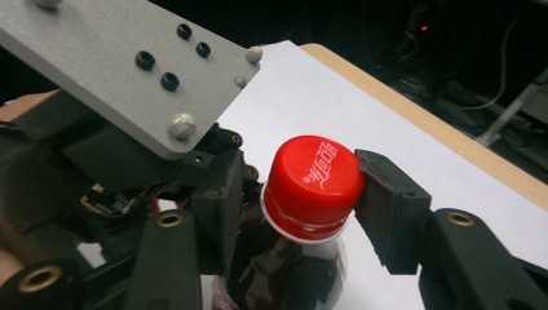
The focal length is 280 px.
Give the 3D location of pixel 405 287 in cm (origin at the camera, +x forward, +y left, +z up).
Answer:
(27.0, -12.7, -12.9)

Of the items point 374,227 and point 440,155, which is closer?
point 374,227

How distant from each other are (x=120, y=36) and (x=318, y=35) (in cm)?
180.6

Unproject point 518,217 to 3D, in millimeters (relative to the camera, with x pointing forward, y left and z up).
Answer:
(352, -310, -80)

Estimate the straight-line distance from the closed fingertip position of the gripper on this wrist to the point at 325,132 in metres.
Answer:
0.315

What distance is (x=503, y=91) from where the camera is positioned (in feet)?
5.489

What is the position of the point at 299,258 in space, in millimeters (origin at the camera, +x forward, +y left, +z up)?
(104, -9, -39)

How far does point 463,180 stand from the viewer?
0.386 metres

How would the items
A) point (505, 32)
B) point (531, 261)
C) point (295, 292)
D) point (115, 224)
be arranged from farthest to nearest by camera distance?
1. point (505, 32)
2. point (531, 261)
3. point (295, 292)
4. point (115, 224)

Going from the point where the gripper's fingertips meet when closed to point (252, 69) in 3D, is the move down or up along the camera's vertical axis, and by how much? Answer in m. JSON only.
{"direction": "up", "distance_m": 0.032}

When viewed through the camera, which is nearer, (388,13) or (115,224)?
(115,224)

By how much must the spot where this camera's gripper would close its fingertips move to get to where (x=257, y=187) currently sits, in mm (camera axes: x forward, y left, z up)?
(36, 17, -11)

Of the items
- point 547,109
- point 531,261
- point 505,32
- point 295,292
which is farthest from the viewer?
point 505,32

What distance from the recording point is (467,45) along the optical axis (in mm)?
1407

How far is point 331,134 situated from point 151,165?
1.215 feet

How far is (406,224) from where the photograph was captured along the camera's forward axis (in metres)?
0.086

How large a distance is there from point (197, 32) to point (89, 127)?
0.112ft

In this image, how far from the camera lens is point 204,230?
84 mm

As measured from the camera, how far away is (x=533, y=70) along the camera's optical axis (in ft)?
5.039

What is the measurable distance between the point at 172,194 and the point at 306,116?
0.331 meters

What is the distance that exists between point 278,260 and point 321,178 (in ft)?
0.122

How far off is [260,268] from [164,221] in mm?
46

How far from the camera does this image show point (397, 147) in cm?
41.5

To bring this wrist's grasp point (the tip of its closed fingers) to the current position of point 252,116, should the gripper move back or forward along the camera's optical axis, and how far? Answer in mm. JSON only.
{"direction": "forward", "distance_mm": 307}

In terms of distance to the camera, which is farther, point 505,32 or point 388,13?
point 505,32

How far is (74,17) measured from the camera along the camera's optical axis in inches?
1.89

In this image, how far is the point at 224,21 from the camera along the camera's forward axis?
1405 mm
